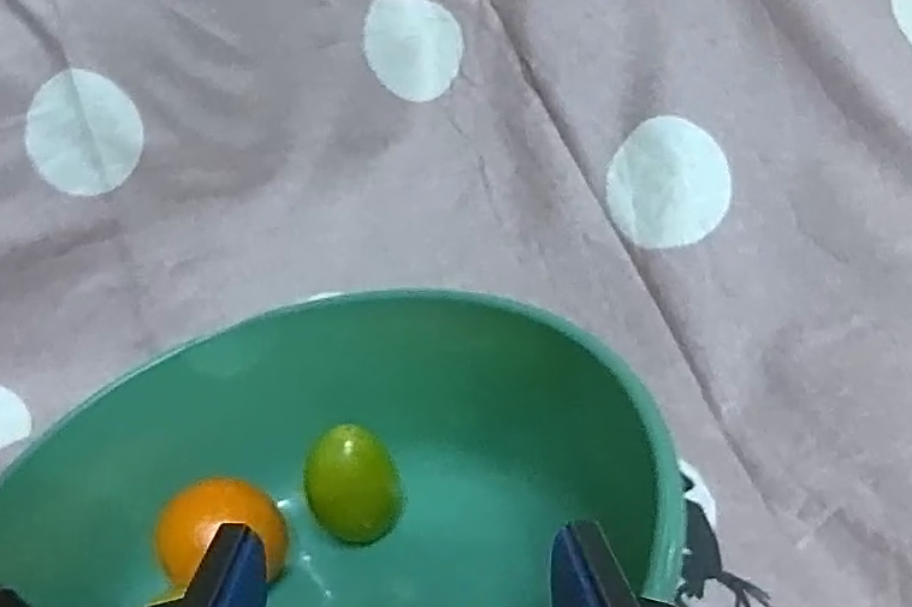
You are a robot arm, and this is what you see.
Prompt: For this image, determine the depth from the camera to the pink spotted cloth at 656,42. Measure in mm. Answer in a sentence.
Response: Looking through the camera, the pink spotted cloth at 656,42 is about 352 millimetres away.

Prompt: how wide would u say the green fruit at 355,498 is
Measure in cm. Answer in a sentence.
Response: The width of the green fruit at 355,498 is 3.2 centimetres.

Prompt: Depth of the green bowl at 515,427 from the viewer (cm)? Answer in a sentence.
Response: From where the picture was taken, the green bowl at 515,427 is about 23.6 centimetres away.

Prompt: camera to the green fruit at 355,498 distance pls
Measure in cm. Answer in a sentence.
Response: Seen from the camera, the green fruit at 355,498 lies at a depth of 24.3 centimetres.

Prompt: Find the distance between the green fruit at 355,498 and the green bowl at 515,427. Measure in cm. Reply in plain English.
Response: Straight-line distance, the green fruit at 355,498 to the green bowl at 515,427: 5.8 centimetres.

